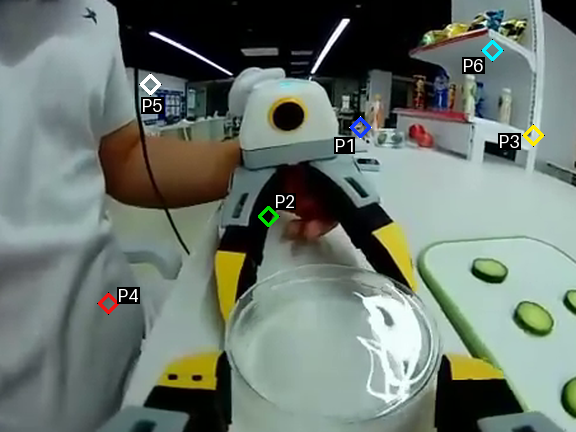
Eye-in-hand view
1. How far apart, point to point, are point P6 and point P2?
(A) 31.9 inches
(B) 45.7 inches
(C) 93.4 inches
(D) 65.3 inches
B
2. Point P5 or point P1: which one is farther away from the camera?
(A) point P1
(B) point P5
B
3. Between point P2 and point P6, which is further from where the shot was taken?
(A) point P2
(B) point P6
B
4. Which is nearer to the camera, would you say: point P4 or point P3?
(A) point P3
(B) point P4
B
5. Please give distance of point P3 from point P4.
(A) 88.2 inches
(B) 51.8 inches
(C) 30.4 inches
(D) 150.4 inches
B
